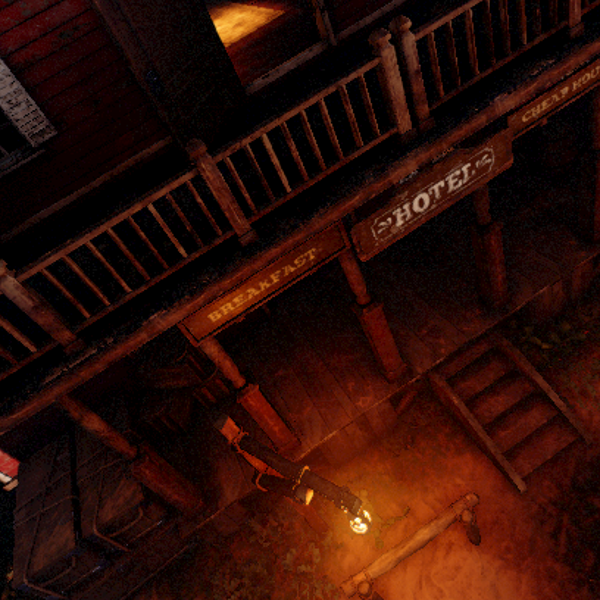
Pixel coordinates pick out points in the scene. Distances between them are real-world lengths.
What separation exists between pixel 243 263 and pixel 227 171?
1.76 m

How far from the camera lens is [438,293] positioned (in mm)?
8282

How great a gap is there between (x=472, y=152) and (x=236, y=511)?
20.1ft

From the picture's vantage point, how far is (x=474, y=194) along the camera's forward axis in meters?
6.21

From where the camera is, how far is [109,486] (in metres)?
7.10

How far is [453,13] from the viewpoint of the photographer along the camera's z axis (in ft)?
13.4

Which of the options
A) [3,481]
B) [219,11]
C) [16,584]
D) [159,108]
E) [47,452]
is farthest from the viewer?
[219,11]

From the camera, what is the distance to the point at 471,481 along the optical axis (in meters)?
7.22

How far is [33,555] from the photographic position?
22.3 ft

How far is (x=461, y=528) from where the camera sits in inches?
272

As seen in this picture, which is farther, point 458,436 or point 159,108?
point 458,436

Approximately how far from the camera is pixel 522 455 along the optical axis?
707 cm

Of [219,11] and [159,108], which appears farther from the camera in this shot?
[219,11]

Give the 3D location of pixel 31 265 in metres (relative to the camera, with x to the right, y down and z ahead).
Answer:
(-2.23, -0.30, 3.76)

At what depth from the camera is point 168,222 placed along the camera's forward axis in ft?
17.5

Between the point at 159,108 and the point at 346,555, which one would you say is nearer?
the point at 159,108

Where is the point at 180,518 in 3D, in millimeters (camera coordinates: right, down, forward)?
(-1819, 3222, 7298)

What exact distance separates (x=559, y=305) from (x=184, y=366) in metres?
6.29

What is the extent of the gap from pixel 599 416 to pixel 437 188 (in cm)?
453

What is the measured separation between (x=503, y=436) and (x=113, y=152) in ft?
22.6

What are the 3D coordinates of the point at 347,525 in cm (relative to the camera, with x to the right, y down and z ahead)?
(68, 331, 742)

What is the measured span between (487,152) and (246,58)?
16.3 ft

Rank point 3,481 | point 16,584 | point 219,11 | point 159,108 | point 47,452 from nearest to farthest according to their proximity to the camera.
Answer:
point 159,108 → point 16,584 → point 47,452 → point 3,481 → point 219,11
